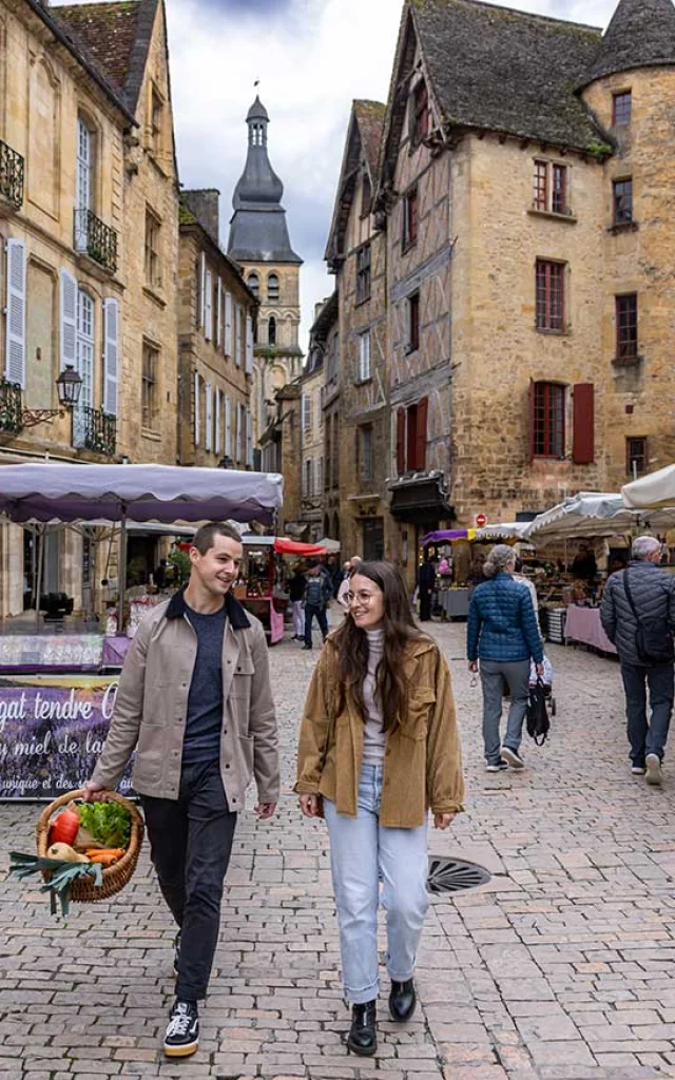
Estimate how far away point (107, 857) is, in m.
3.646
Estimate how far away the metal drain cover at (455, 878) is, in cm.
531.2
